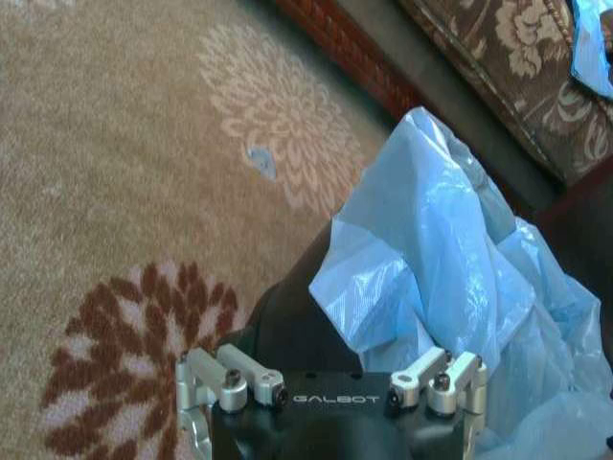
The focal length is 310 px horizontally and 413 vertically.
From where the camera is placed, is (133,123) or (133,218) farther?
(133,123)

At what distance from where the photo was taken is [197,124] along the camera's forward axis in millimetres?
494

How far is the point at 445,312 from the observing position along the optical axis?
0.181 m

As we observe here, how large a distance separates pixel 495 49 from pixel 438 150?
25.86 inches

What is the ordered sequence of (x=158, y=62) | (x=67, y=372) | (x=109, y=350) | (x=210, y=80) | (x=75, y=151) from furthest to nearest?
1. (x=210, y=80)
2. (x=158, y=62)
3. (x=75, y=151)
4. (x=109, y=350)
5. (x=67, y=372)

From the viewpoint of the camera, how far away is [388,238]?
0.223 metres

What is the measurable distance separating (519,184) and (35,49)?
1.267 m

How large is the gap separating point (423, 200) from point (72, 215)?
34.1 centimetres

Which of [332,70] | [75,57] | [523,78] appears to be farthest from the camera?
[332,70]

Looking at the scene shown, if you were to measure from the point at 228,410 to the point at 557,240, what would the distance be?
28.40 inches

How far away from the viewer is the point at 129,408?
277 millimetres

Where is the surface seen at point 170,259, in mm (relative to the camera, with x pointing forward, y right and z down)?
(366, -165, 23)

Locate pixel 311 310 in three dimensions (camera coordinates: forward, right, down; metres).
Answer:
(0.295, 0.001, 0.055)

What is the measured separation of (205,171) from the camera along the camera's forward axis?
1.508ft

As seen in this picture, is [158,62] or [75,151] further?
[158,62]

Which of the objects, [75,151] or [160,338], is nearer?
[160,338]

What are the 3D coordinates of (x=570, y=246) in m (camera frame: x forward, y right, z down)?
(0.592, 0.496, 0.020)

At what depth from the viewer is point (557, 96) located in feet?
2.620

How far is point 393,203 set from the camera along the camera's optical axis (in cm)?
22.6

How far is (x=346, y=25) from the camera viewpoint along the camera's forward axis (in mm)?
746

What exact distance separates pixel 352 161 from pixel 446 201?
592 mm

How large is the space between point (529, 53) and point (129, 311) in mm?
897

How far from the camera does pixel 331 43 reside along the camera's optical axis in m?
0.761
